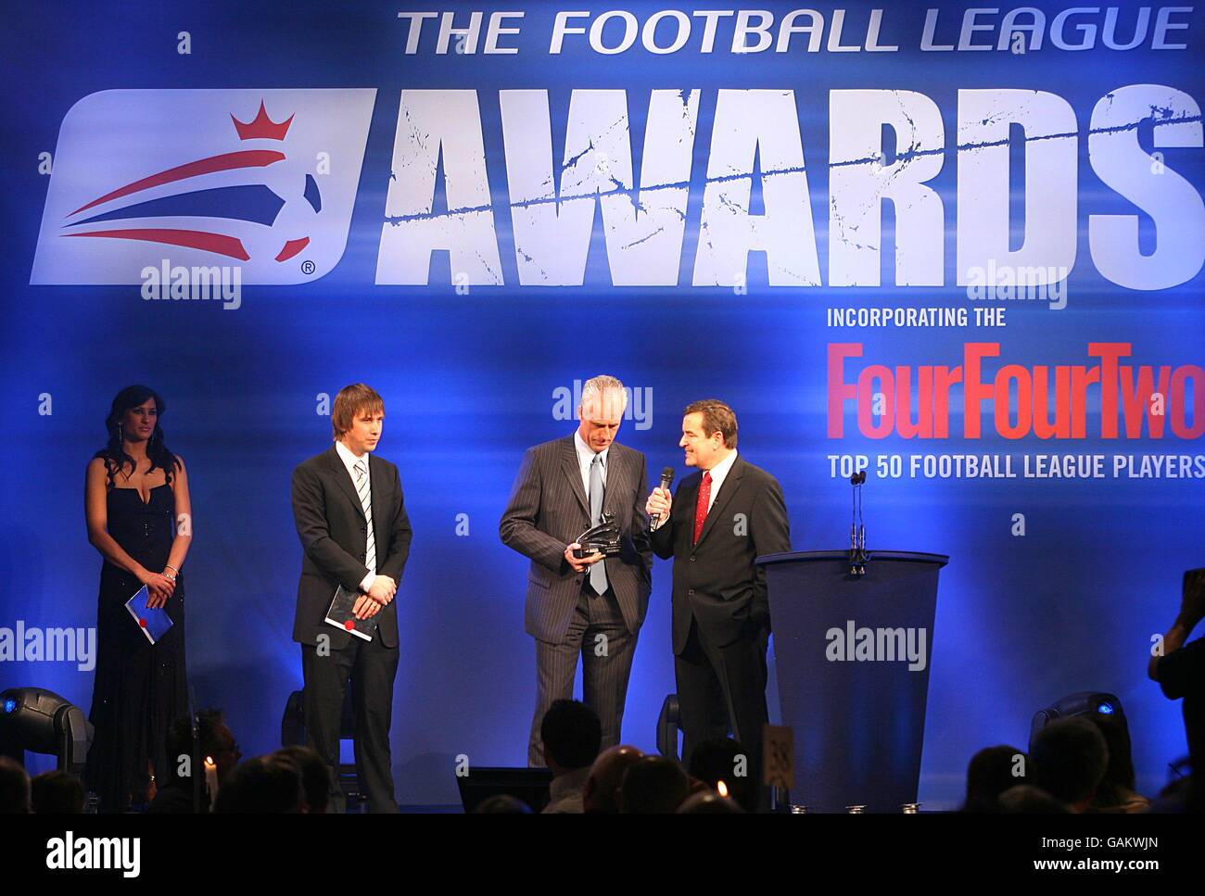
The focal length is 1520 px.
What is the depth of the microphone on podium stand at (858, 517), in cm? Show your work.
Opposite edges: (858, 470), (858, 577)
Real span ≈ 38.4 cm
Apparent span = 577 − 470 = 107 px
Depth = focal length × real span ÷ apparent span = 1520 × 38.4 ÷ 107 = 545.5 cm
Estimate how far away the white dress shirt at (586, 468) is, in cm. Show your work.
Opposite edges: (573, 433), (587, 497)
Real span ≈ 28.7 cm
Apparent span = √((587 − 573)² + (497 − 433)²) = 66 px
Depth = focal length × real span ÷ apparent span = 1520 × 28.7 ÷ 66 = 661.0 cm
